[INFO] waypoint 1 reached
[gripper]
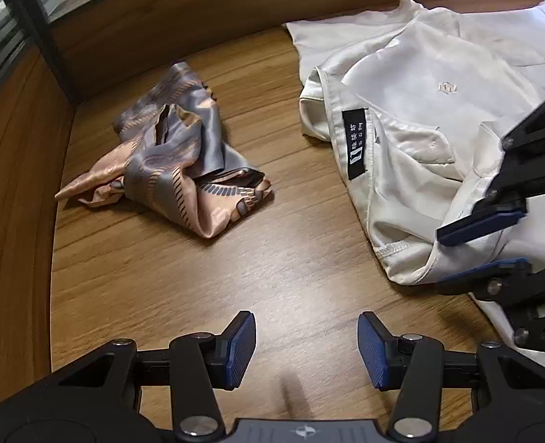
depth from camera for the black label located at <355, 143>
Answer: ~257 millimeters
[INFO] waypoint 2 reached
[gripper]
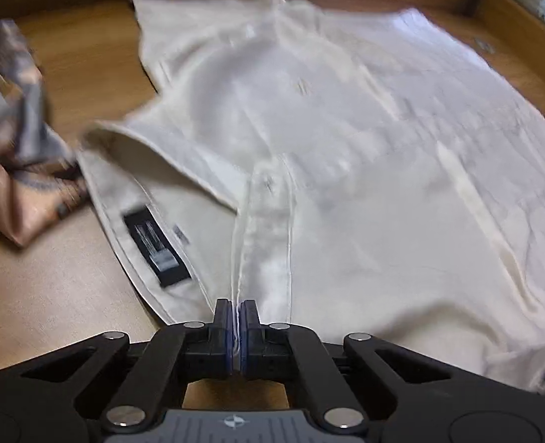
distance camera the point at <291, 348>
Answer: ~88 millimeters
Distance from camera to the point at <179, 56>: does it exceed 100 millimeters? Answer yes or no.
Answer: Yes
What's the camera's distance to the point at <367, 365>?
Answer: ~77 millimeters
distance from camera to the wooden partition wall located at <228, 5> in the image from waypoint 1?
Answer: ~423 millimeters
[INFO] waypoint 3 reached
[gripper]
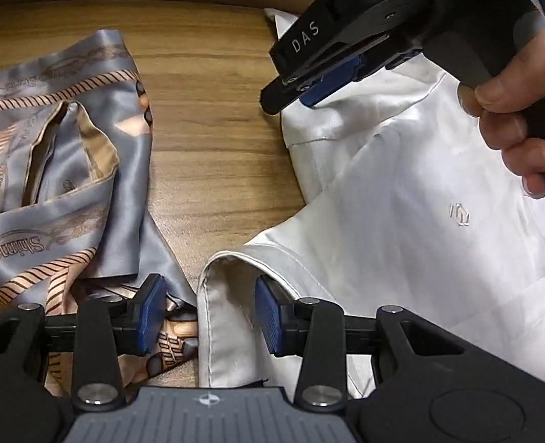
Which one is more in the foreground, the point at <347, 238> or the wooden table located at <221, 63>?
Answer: The point at <347, 238>
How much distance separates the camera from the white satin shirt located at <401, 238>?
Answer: ~228 millimeters
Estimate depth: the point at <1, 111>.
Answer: ~154 millimeters
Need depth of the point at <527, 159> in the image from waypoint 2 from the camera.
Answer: ~390 millimeters
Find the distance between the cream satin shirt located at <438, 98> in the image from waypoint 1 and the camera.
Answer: ~309 millimeters
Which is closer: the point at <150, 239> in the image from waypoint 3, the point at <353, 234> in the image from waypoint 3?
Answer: The point at <150, 239> in the image from waypoint 3
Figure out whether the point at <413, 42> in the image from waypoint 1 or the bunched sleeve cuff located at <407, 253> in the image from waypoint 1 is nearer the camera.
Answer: The bunched sleeve cuff located at <407, 253> in the image from waypoint 1
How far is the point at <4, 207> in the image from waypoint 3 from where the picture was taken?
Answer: ~125 millimeters
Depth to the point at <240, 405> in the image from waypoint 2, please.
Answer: ~160 millimeters
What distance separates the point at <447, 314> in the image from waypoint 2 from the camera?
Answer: ~216 millimeters
